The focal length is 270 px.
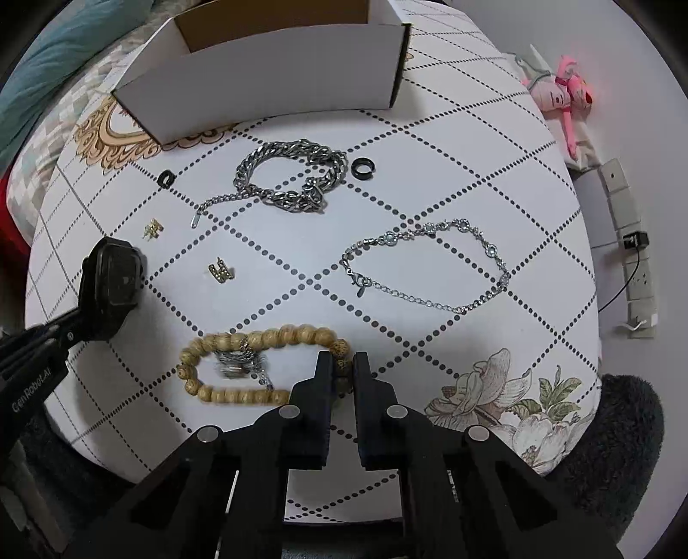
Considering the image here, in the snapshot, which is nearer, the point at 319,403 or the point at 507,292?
the point at 319,403

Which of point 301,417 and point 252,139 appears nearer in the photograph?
point 301,417

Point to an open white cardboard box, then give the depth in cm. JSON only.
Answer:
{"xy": [275, 78], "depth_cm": 11.3}

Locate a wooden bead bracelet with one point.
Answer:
(258, 338)

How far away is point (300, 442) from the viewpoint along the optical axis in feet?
0.224

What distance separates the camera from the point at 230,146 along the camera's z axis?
0.477ft

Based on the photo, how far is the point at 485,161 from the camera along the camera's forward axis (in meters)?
0.144

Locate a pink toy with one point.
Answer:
(563, 93)

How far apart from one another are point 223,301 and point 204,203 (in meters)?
0.063

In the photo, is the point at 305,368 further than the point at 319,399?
Yes

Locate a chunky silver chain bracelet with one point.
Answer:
(293, 176)

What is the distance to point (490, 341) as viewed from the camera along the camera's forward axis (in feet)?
0.428

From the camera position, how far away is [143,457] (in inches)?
4.69

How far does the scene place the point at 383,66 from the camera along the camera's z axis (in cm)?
10.9

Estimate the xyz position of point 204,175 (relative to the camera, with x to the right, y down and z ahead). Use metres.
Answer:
(-0.089, -0.075, 0.143)

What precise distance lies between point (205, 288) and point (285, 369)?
0.063 metres

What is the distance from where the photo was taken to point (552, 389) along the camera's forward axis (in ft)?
0.413

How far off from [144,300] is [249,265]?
7.8 cm

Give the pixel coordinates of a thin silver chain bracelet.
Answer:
(430, 267)

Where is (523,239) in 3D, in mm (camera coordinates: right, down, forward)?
(115, -33, 138)

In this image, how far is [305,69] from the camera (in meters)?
0.109

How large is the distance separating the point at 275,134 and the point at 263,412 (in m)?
0.167
